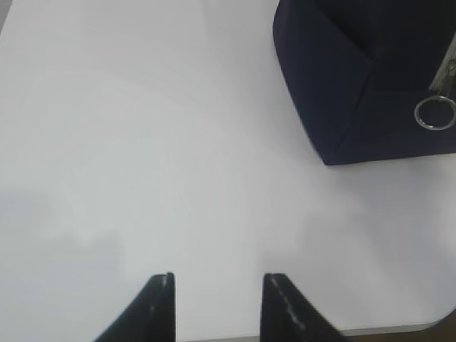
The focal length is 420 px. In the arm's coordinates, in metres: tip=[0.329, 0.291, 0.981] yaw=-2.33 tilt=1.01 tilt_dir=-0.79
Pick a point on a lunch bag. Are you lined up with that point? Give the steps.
Lunch bag: at (365, 77)
Going straight down, the gripper lands: below the image
Error right in the image: about 0.118 m
Error up in the image: about 0.220 m
Image right, in the arm's axes = (cos(yaw), sin(yaw)) = (cos(-2.33), sin(-2.33)) = (-0.688, -0.725)
Image up, in the arm's axes = (-sin(yaw), cos(yaw)) = (0.725, -0.688)
Move = error right * image right + error up * image up = 0.118 * (-0.688, -0.725) + 0.220 * (0.725, -0.688) = (0.078, -0.237) m
New position = tip + move = (0.329, 0.291) + (0.078, -0.237) = (0.407, 0.054) m
Length of the move = sqrt(0.078^2 + (-0.237)^2) = 0.250 m
Lined up (within 0.02 m)? 0.250 >= 0.02, so no
